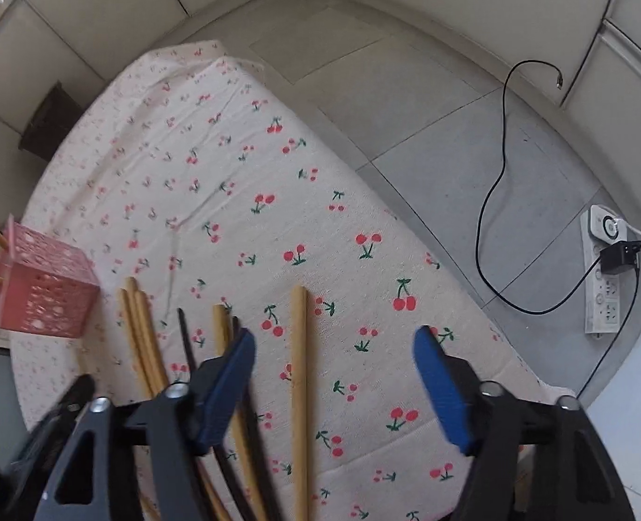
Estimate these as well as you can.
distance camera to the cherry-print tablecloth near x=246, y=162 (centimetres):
19.9
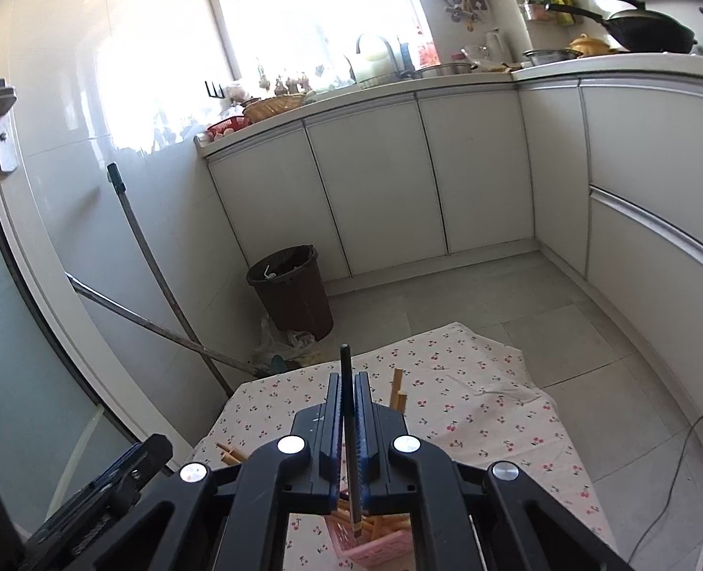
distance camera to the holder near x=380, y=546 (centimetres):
21.7
